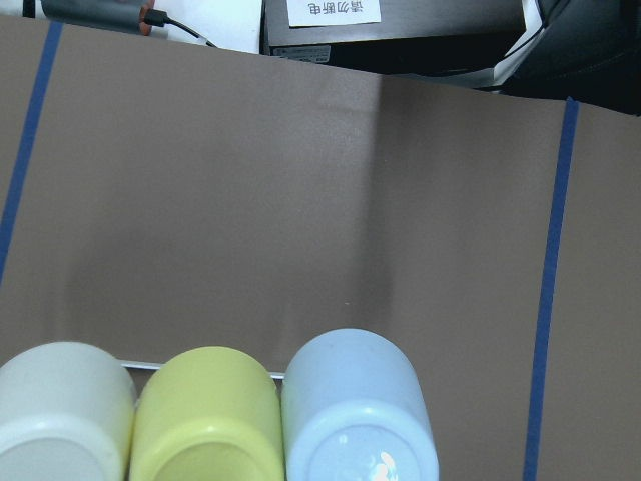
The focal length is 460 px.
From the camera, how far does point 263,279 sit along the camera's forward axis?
0.339 metres

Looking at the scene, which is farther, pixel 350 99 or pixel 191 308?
pixel 350 99

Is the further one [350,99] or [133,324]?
[350,99]

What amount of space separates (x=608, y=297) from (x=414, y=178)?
17.2 cm

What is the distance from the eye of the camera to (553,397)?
0.339m

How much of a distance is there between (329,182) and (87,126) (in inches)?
7.26

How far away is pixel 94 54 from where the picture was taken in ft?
1.150

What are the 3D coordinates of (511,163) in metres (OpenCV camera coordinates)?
(0.146, -0.058, 0.358)

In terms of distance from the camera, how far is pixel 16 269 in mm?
330

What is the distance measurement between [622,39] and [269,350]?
43.0 centimetres

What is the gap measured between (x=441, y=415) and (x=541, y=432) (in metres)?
0.075

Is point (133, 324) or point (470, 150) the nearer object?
point (133, 324)

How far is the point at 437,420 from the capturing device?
0.333m

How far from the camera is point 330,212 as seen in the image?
0.347m

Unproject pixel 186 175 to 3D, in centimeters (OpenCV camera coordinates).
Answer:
(-10.0, -4.7, 34.4)

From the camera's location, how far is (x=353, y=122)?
0.355 metres

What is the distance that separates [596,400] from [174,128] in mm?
373

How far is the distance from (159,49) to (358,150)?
170mm

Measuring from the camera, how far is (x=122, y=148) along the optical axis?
0.344 m

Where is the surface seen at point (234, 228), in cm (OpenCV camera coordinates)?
(-6.4, -0.7, 34.2)

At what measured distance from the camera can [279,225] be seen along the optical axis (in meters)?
0.344
